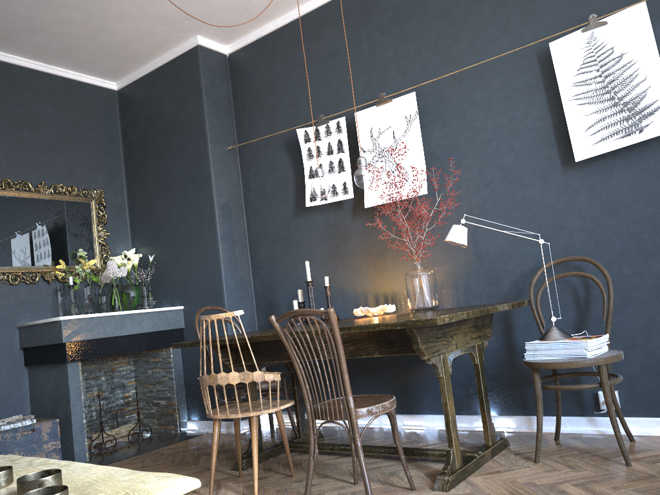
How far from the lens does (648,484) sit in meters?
2.16

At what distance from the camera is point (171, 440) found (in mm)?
4137

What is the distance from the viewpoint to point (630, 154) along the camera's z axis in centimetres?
289

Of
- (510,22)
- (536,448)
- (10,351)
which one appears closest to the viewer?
(536,448)

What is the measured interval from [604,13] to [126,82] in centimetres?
377

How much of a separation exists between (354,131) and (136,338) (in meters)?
2.16

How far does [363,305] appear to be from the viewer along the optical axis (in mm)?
3852

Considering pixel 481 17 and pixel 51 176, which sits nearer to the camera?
pixel 481 17

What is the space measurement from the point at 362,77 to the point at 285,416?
2.48m

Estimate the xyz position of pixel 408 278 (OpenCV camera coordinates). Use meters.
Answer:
(0.45, 0.12, 3.28)

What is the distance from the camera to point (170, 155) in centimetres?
461

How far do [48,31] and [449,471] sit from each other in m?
3.90

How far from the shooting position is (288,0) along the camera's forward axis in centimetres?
404

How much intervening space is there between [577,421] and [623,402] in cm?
25

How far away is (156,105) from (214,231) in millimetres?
1265

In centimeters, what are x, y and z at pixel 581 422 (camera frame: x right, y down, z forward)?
(132, 87, 300)

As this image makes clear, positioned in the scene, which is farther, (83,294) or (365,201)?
(83,294)

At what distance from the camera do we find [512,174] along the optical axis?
325 centimetres

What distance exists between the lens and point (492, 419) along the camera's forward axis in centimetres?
329

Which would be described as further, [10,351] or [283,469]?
[10,351]

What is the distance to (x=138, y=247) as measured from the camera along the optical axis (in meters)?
4.87

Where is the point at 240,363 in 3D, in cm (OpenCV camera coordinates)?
(-49, 59, 314)

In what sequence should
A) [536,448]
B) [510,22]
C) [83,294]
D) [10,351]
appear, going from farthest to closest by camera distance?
[83,294], [10,351], [510,22], [536,448]
